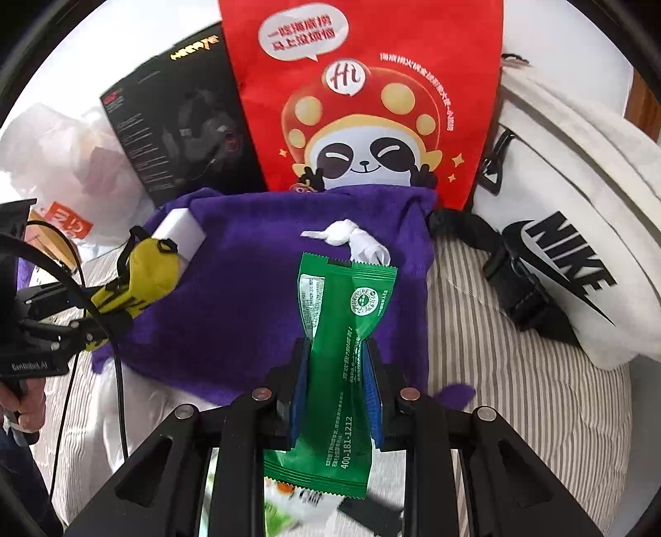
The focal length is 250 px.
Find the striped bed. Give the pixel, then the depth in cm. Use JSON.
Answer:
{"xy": [516, 371], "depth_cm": 17.2}

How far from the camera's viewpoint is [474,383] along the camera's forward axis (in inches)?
6.84

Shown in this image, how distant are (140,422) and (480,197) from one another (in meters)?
0.417

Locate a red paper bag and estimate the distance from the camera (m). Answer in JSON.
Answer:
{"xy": [363, 99], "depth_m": 0.174}

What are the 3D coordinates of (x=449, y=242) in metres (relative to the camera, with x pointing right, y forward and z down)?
(0.123, 0.255, -0.041)

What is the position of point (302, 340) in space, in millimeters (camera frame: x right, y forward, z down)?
(-16, 117, 28)

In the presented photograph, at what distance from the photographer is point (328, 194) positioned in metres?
0.252

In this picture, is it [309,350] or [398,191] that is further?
[398,191]

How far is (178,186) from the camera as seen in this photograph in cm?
28.5

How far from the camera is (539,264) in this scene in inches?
7.08

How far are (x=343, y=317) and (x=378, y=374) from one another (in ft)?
0.145

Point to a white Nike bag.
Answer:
(578, 264)

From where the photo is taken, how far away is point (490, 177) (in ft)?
0.650

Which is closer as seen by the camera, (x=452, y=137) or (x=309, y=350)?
(x=309, y=350)

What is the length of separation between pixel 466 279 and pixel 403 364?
11.9cm

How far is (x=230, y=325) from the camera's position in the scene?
21.8 centimetres

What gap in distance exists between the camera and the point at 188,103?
186mm

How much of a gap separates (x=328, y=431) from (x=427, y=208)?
215 mm

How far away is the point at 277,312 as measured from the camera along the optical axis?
0.724ft

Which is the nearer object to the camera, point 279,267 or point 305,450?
point 305,450
